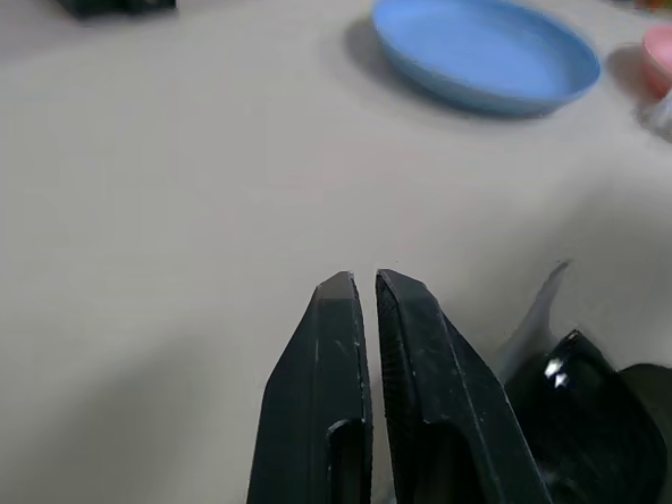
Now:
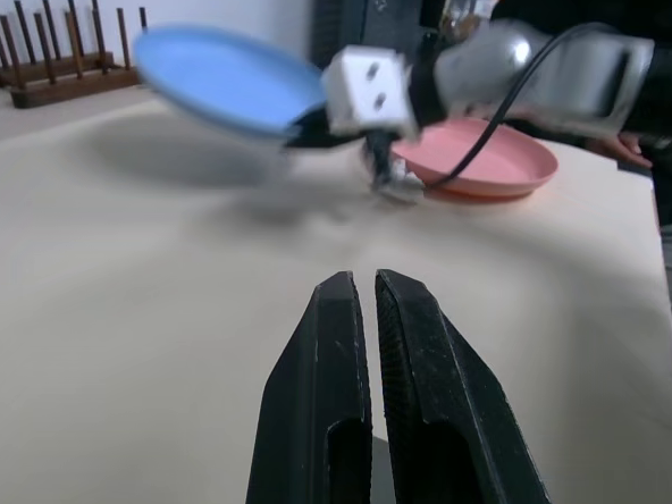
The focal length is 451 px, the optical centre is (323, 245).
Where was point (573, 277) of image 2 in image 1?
out of view
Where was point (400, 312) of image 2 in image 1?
on the gripper
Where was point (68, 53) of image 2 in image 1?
out of view
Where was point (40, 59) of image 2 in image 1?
out of view
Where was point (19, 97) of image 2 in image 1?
out of view
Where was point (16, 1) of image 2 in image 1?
out of view
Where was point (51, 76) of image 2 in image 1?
out of view
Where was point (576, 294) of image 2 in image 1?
out of view
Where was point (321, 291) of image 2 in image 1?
on the gripper
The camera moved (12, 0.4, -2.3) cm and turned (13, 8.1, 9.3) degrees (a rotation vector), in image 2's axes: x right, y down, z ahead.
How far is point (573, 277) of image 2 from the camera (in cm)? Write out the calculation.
Match in image 1: out of view, so can't triangulate
Depth by eye ≈ 34.4 cm
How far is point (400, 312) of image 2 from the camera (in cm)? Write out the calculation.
Match in image 1: it moves with the camera, so can't triangulate
Depth by eye ≈ 7.5 cm
